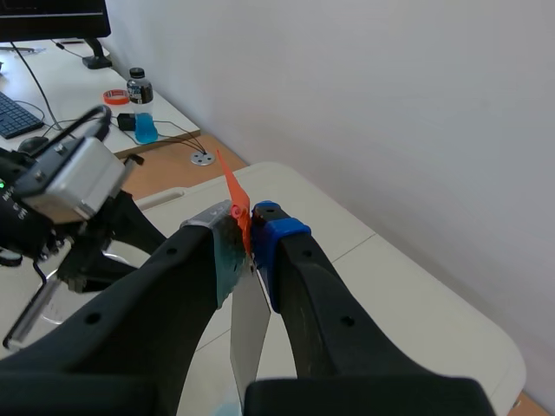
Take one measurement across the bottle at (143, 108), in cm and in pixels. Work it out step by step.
True span ≈ 22.1 cm
Opposite edges: (136, 68), (149, 142)
Apparent span = √((149 − 136)² + (142 − 68)²) = 75 px
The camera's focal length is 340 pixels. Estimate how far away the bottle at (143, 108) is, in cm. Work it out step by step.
Distance = focal length × true span ÷ apparent span = 340 × 22.1 ÷ 75 = 100.2 cm
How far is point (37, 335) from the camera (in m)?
0.380
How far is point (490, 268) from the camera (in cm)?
59.2
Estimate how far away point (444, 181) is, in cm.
59.9
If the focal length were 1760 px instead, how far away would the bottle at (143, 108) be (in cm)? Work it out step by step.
Distance = focal length × true span ÷ apparent span = 1760 × 22.1 ÷ 75 = 518.6 cm
